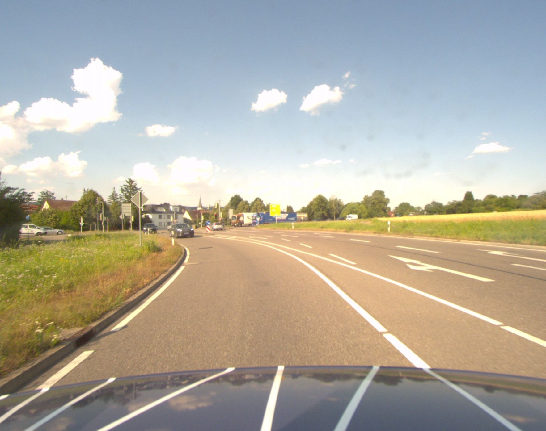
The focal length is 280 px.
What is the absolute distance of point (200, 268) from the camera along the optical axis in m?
10.7

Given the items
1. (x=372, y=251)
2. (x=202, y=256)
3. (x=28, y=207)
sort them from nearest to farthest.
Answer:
(x=372, y=251)
(x=202, y=256)
(x=28, y=207)

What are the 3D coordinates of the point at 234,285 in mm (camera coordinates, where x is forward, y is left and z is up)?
(7437, 997, -1854)

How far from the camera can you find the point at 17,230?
22.3m

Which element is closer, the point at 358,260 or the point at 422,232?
the point at 358,260

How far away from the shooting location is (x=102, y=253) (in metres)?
11.3

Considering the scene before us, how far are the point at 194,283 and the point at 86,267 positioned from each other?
3.11 metres

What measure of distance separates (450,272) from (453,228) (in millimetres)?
9562

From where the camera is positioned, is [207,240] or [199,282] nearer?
[199,282]

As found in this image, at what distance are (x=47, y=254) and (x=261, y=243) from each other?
12.5 metres

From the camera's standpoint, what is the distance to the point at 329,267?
9.28m

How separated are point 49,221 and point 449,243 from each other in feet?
255

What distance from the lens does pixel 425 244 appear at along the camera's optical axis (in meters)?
15.1

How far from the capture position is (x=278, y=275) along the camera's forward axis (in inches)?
335

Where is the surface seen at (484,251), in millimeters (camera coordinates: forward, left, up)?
(11276, -8746, -1477)

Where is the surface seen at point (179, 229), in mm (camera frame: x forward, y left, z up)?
(30086, 9866, -1470)

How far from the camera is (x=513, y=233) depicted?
46.5 ft

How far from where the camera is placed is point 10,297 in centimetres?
514

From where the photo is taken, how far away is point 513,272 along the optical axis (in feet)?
23.5

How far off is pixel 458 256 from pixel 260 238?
1760 cm

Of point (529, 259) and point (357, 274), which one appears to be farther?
point (529, 259)

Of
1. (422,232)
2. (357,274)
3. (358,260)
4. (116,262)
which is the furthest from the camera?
(422,232)

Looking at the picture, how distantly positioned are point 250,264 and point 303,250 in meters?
4.51
